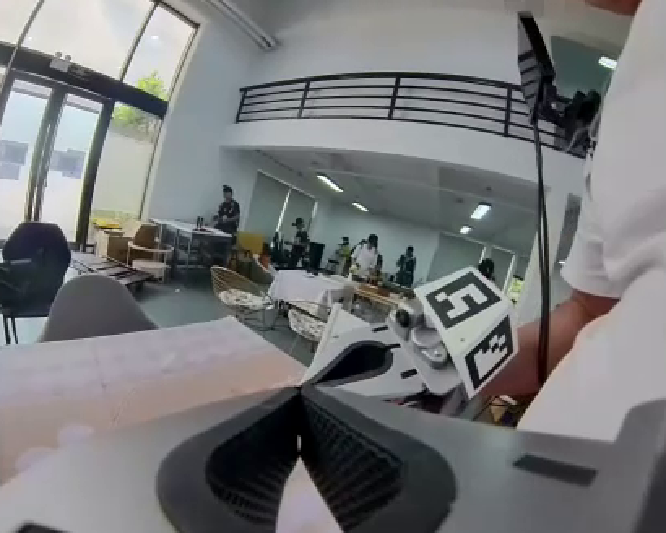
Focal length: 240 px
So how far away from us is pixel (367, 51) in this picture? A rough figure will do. 324 centimeters
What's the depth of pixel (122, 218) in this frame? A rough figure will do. 324 centimeters
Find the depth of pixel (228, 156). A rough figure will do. 445 centimeters
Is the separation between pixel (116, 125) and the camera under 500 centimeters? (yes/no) yes
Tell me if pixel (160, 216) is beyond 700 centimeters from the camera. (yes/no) no
